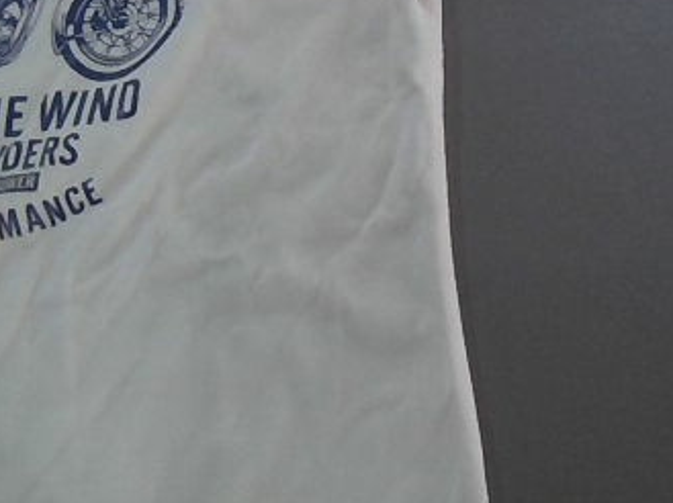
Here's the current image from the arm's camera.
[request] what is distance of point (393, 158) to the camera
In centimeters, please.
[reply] about 31.9 centimeters
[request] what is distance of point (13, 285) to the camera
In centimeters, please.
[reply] about 33.7 centimeters
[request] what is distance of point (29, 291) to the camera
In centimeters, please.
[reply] about 33.5 centimeters
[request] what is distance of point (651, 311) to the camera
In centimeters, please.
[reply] about 28.1 centimeters
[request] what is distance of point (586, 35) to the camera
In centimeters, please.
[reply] about 31.9 centimeters
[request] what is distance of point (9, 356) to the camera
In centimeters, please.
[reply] about 32.8 centimeters
